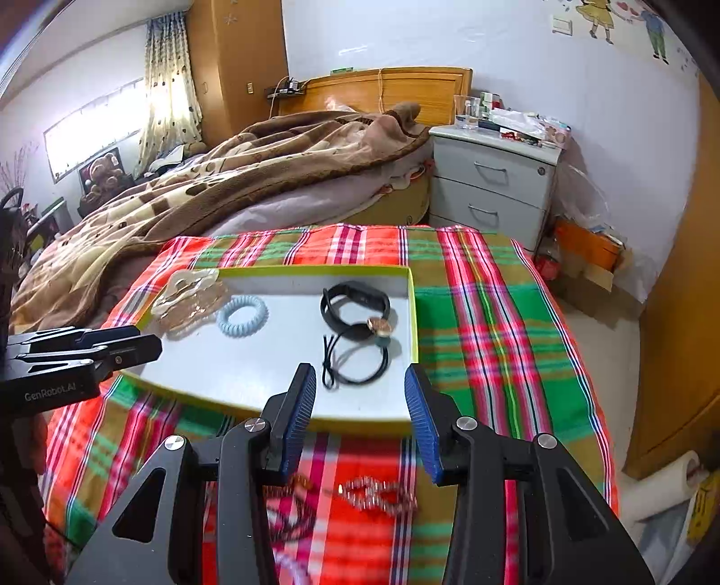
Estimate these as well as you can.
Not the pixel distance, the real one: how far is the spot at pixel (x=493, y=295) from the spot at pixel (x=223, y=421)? 27.8 cm.
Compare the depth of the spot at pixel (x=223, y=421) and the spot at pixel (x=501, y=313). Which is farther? The spot at pixel (x=501, y=313).
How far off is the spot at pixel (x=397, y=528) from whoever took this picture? 12.6 cm.
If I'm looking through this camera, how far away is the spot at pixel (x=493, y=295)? 26.5 cm.
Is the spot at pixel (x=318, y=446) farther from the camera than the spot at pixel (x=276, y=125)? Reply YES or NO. NO.
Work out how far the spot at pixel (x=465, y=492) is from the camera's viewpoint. 5.2 cm.
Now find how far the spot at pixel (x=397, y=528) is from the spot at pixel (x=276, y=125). 155.8 cm.
